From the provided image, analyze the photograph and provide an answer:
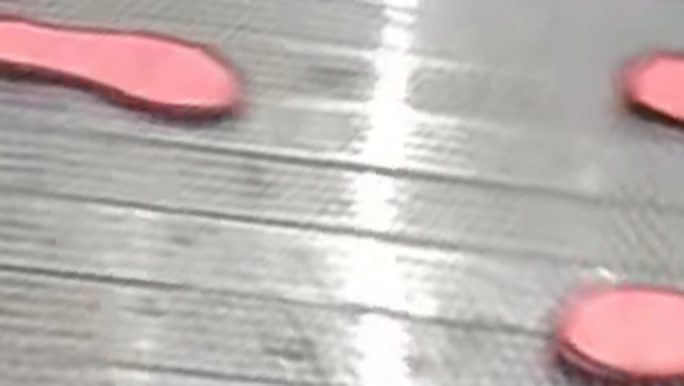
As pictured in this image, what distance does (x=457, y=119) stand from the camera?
3.656ft

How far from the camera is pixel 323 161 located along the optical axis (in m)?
1.076

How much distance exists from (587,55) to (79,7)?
1.379 ft

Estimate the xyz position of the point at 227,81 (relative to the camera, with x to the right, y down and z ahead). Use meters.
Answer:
(-0.093, -0.091, 1.125)

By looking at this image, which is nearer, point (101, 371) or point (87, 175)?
point (101, 371)

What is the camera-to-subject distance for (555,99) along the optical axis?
111.9 centimetres

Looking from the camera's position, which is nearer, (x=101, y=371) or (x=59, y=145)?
(x=101, y=371)

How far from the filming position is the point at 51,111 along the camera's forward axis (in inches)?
42.03

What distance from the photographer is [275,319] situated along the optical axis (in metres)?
0.987

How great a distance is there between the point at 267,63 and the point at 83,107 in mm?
156

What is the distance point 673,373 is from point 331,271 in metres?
0.258

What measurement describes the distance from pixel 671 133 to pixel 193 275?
398mm

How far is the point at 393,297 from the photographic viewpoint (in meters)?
0.997

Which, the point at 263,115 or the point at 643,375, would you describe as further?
the point at 263,115

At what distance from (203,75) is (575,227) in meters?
0.324

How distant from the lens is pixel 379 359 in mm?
977

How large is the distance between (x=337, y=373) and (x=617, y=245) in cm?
23.4

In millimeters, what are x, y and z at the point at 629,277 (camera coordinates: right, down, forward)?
(212, 62, 1012)

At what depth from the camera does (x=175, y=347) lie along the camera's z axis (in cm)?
96.5

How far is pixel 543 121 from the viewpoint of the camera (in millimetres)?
1106

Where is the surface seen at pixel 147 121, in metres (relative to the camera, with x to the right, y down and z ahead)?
(-0.152, -0.056, 1.078)
